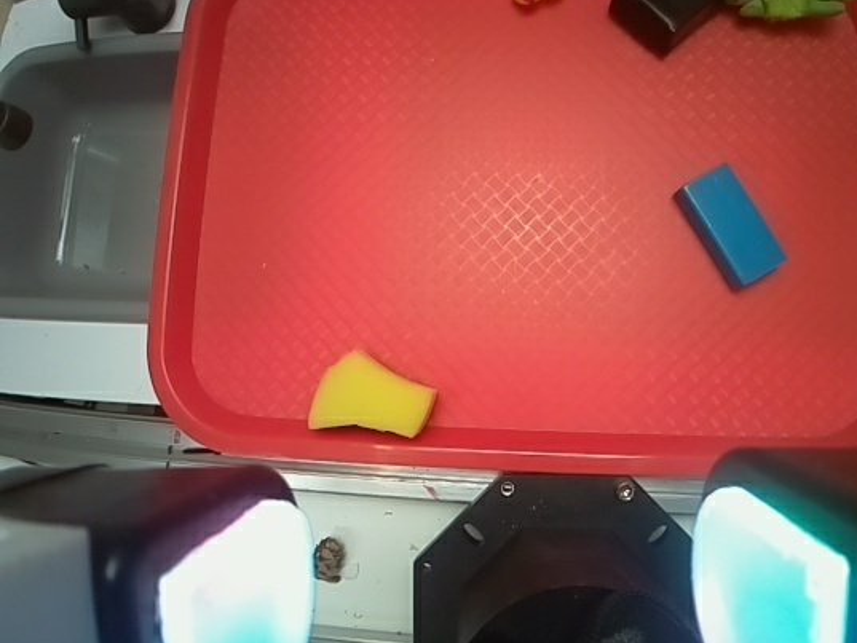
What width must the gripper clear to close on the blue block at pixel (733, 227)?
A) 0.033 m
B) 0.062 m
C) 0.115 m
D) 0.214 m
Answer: A
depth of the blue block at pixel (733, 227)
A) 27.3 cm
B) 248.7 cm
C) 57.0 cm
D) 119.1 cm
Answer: A
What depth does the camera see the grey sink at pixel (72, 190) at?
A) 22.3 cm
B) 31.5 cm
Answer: B
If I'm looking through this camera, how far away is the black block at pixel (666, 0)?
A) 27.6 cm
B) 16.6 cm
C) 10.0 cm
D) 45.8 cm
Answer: A
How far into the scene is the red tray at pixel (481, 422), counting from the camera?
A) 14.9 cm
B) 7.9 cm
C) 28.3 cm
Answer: C
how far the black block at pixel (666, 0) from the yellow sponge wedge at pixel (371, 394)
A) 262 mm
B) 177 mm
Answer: A
